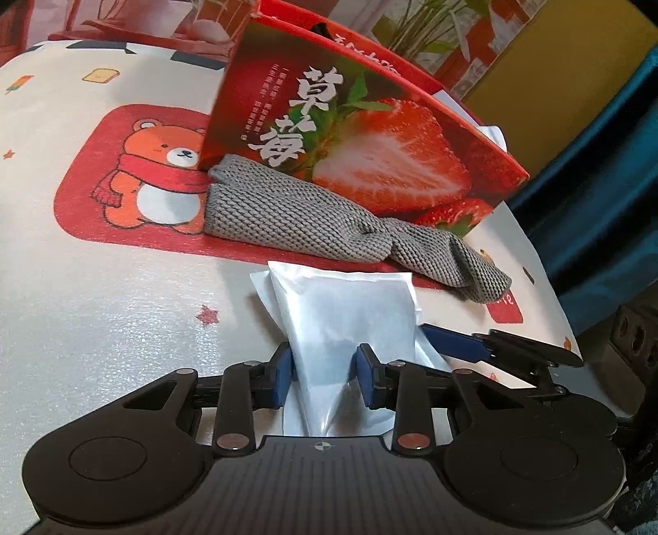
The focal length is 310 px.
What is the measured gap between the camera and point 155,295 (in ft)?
0.468

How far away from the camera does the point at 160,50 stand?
31.8 cm

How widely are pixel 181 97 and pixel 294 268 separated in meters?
0.243

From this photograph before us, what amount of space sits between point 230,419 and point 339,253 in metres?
0.156

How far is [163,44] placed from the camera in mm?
400

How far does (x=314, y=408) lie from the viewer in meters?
0.136

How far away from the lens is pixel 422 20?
1.424 feet

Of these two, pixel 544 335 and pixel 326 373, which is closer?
pixel 326 373

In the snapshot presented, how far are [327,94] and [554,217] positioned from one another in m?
0.622

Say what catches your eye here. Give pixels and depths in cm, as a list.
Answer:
- strawberry box (370,136): 20.7 cm
- white plastic pouch (346,313): 16.8 cm
- grey knitted cloth (288,214): 18.8 cm
- bear-print tablecloth (103,288): 12.8 cm

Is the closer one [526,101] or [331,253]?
[331,253]

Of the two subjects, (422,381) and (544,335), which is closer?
(422,381)

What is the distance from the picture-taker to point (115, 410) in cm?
6.0

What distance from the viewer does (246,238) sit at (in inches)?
7.28

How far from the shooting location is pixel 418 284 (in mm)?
253

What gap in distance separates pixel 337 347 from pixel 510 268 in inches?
14.57

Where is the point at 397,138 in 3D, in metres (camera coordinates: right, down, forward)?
(0.055, -0.103, 0.210)

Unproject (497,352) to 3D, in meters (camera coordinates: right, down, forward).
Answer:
(0.112, 0.050, 0.171)
